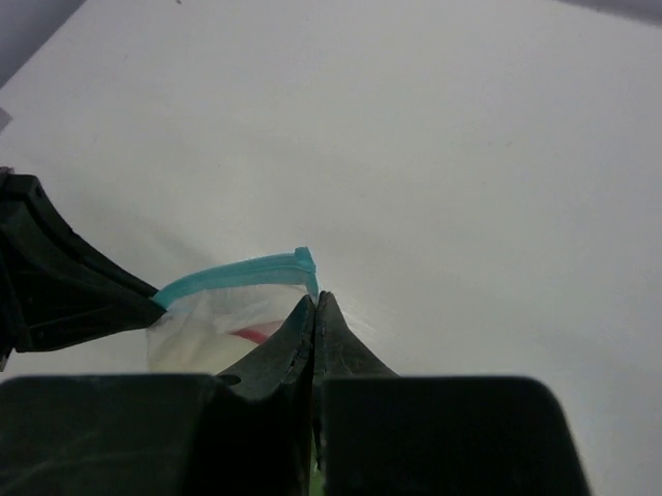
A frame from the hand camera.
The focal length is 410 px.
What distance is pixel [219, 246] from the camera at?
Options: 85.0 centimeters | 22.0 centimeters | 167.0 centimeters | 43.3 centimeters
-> 43.3 centimeters
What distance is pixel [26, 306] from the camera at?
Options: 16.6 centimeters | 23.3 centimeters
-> 23.3 centimeters
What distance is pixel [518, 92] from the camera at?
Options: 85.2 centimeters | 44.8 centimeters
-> 44.8 centimeters
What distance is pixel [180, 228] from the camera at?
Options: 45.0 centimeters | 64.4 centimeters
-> 45.0 centimeters
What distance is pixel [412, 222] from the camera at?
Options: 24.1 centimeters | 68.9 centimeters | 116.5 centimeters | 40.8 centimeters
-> 40.8 centimeters
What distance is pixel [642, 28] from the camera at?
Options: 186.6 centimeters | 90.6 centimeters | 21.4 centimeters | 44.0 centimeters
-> 44.0 centimeters
